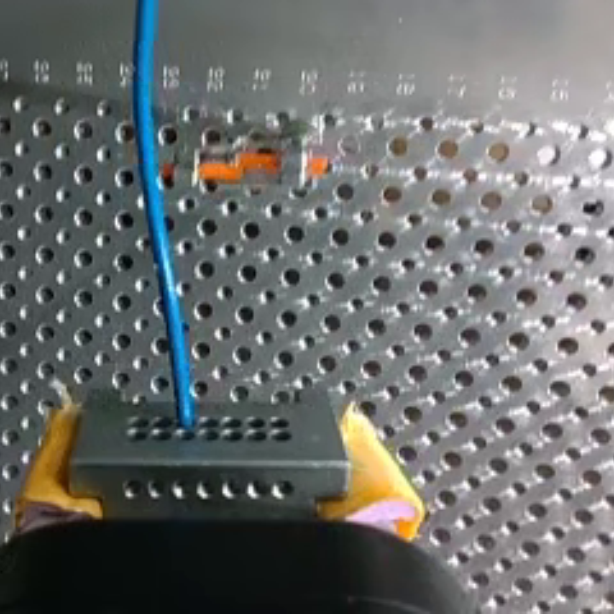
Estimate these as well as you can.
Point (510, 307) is 0.0 inches above the tabletop.
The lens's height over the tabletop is 13.6 inches.
